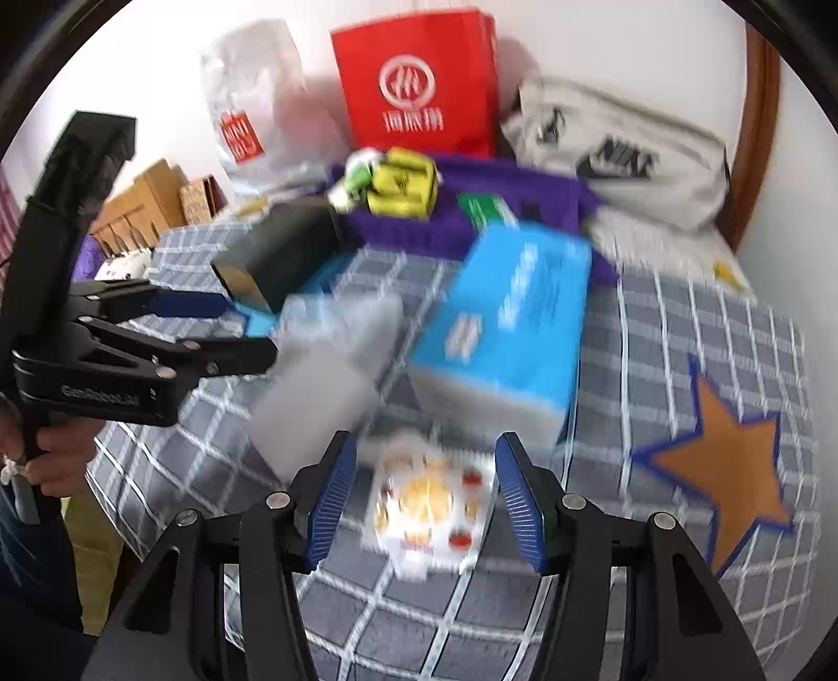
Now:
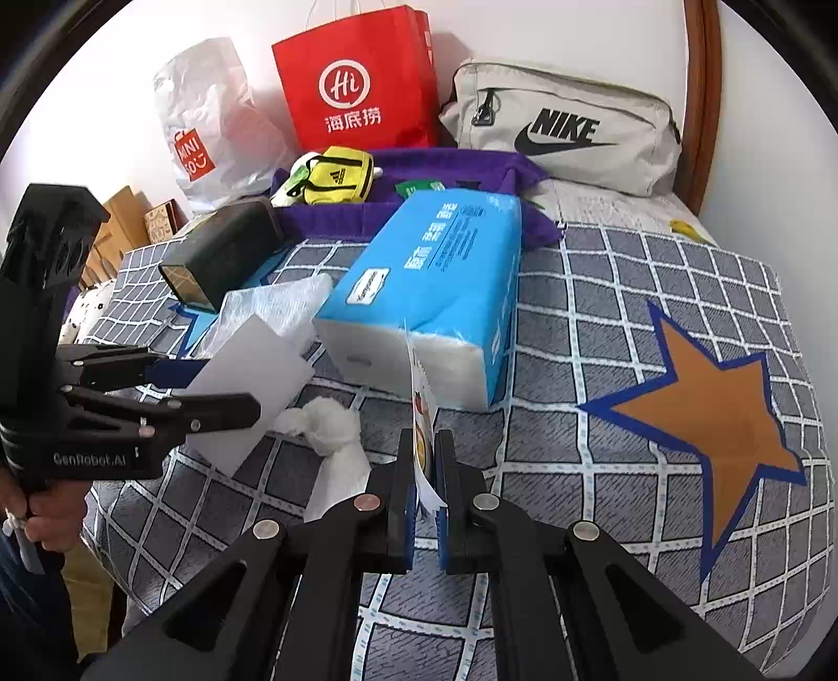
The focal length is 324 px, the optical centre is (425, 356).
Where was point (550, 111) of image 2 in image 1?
[613, 140]
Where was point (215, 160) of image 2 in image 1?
[264, 145]
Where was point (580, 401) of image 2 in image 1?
[626, 446]
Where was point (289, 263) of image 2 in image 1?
[354, 275]
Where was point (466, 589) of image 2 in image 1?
[529, 599]
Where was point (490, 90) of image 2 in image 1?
[556, 111]
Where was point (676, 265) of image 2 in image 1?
[716, 315]
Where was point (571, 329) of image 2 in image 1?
[623, 377]
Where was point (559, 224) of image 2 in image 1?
[617, 268]
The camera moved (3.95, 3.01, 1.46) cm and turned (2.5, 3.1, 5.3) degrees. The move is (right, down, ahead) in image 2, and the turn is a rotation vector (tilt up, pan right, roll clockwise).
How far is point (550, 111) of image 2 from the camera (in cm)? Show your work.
Same point in image 1: (613, 140)
Lens distortion: too large to triangulate
Depth by eye ≈ 31.2 cm
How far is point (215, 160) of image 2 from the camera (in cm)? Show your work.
Same point in image 1: (264, 145)
Lens distortion: too large to triangulate
Depth by eye ≈ 37.8 cm
